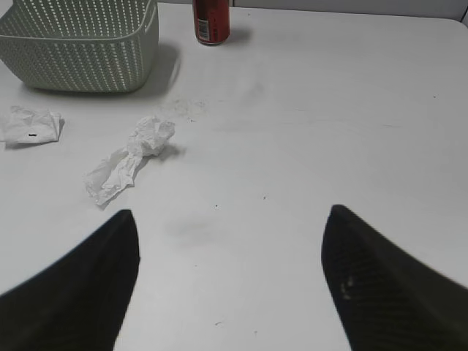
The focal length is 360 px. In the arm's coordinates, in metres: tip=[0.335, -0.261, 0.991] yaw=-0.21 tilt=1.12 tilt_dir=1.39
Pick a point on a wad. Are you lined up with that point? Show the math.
Wad: at (30, 126)
Where the gripper would land, going straight down: below the image
Gap right in the image ~ -0.252 m
Gap up in the image ~ 0.265 m
Image right, in the arm's axes = (cos(yaw), sin(yaw)) = (cos(-0.21), sin(-0.21)) = (0.978, -0.208)
Image up, in the arm's axes = (-sin(yaw), cos(yaw)) = (0.208, 0.978)
Move = gap right * image right + gap up * image up = -0.252 * (0.978, -0.208) + 0.265 * (0.208, 0.978) = (-0.191, 0.312) m
Target = tip + move = (0.335, -0.261) + (-0.191, 0.312) = (0.144, 0.051) m
Length of the move = sqrt((-0.191)**2 + 0.312**2) = 0.366 m
Lined up (within 0.02 m)? 0.366 >= 0.02, so no
